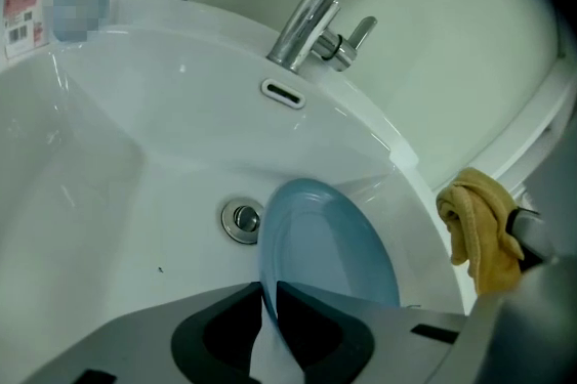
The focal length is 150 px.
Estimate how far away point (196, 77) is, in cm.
12.1
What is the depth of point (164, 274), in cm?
12.4
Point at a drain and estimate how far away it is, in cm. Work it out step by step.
Position in the image: (240, 215)
Endpoints: (236, 241), (244, 197)
Apparent size = sqrt((244 - 236)**2 + (241 - 197)**2) = 45 px
Actual size ~ 5.6 cm
Distance = focal length * actual size / apparent size = 150 * 5.6 / 45 = 18.7 cm
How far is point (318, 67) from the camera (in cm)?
18.7
